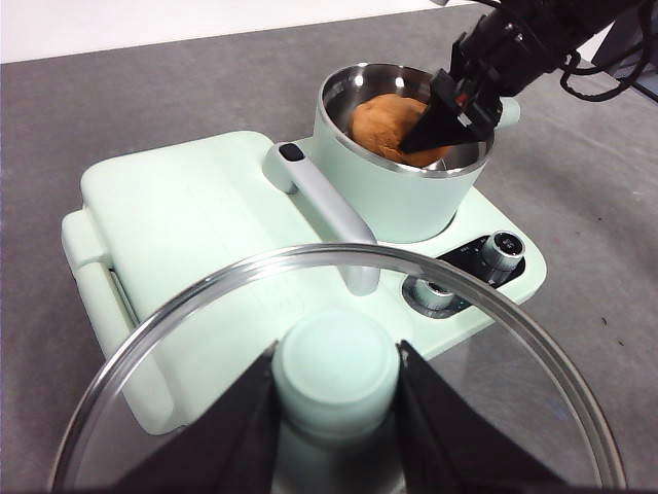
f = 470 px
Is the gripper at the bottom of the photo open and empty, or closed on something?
Closed on a lid's knob

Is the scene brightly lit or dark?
Brightly lit

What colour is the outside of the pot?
Pale mint green

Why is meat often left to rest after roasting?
Resting helps the meat keep more of its juices when it is cut.

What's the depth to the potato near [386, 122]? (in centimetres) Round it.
around 41 centimeters

